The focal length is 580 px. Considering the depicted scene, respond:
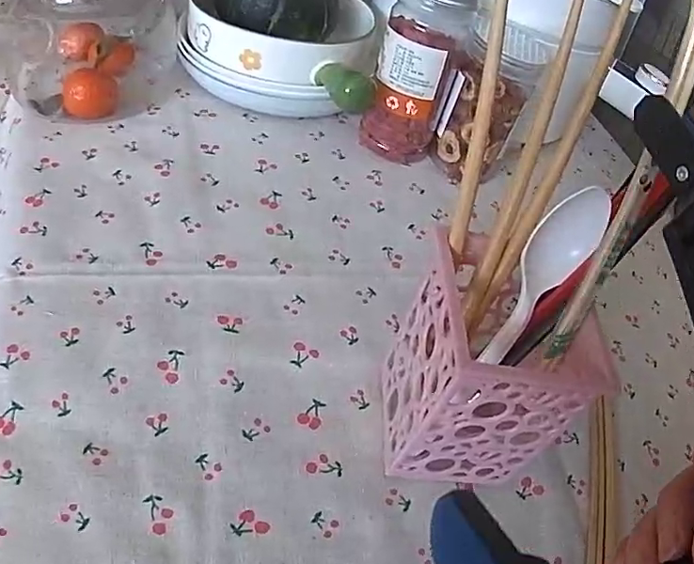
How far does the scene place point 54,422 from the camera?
0.787 ft

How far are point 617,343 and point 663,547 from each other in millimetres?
242

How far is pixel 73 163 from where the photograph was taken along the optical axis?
1.154ft

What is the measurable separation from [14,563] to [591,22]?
0.51 metres

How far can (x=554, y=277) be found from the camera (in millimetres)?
248

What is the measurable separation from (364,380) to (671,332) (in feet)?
0.90

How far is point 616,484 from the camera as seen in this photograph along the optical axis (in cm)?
30.2

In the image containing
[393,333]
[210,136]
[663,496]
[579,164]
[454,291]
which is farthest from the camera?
[579,164]

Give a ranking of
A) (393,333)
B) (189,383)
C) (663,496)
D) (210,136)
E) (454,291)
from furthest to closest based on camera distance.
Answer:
(210,136)
(393,333)
(189,383)
(454,291)
(663,496)

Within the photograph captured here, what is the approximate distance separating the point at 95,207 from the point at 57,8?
0.15m

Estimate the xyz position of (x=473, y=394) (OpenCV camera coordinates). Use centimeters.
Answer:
(5.1, 4.2, 22.1)

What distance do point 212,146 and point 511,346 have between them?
0.26 meters

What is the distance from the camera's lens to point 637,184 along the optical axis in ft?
0.68

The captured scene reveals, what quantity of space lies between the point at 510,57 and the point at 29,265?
332mm

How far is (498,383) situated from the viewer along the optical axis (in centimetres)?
21.4

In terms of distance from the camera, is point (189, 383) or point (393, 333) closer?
point (189, 383)

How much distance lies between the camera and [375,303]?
341 millimetres

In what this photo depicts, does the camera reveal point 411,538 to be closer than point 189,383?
Yes

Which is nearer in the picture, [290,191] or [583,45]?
[290,191]

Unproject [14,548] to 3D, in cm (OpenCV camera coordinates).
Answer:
(-13.7, 11.3, 19.6)

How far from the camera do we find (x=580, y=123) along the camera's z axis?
0.740ft

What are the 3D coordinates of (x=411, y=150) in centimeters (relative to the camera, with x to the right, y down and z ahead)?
(5.2, -10.0, 43.6)

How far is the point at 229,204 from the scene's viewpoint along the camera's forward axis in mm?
361
